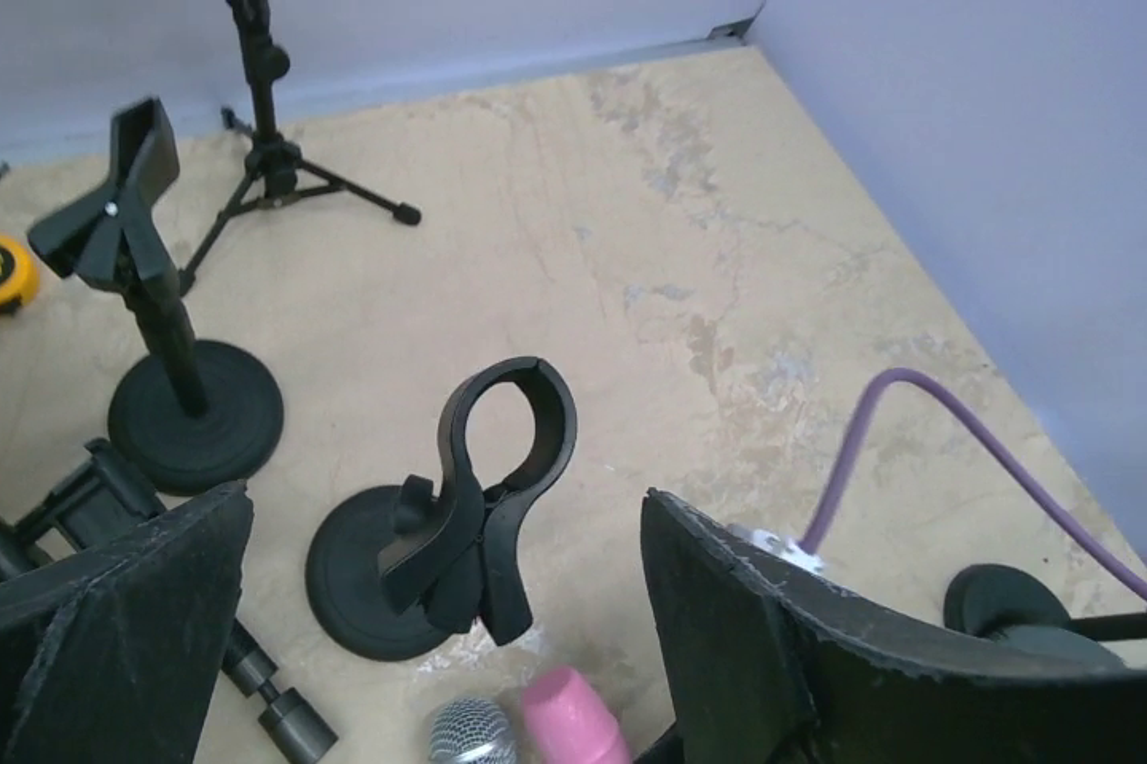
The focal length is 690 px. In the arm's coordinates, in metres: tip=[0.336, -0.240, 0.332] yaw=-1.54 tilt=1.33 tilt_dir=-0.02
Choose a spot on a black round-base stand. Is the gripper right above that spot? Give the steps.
Black round-base stand: pixel (381, 635)
Spot straight below the gripper: (409, 580)
Error right in the image ≈ 0.002 m
Error up in the image ≈ 0.011 m (measured parallel to the ground, though from here the point appears below the landing spot)
Image right, in the arm's axes = (cos(yaw), sin(yaw)) = (cos(-1.54), sin(-1.54)) = (0.031, -1.000)
Image up, in the arm's axes = (-sin(yaw), cos(yaw)) = (1.000, 0.031)
Move = error right × image right + error up × image up = 0.002 × (0.031, -1.000) + 0.011 × (1.000, 0.031) = (0.011, -0.002) m
Target = tip + move = (0.336, -0.240) + (0.011, -0.002) = (0.347, -0.242) m
Distance to move = √(0.011² + (-0.002)²) = 0.011 m
Lined up (within 0.02 m)? 0.011 < 0.02, so yes
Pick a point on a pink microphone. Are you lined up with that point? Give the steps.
Pink microphone: pixel (569, 720)
Spot straight below the gripper: (409, 580)
Error right in the image ≈ 0.098 m
Error up in the image ≈ -0.037 m
Image right, in the arm's axes = (cos(yaw), sin(yaw)) = (cos(-1.54), sin(-1.54)) = (0.031, -1.000)
Image up, in the arm's axes = (-sin(yaw), cos(yaw)) = (1.000, 0.031)
Move = error right × image right + error up × image up = 0.098 × (0.031, -1.000) + (-0.037) × (1.000, 0.031) = (-0.034, -0.099) m
Target = tip + move = (0.336, -0.240) + (-0.034, -0.099) = (0.302, -0.339) m
Distance to move = √((-0.034)² + (-0.099)²) = 0.105 m
Lined up (within 0.02 m)? 0.105 ≥ 0.02, so no
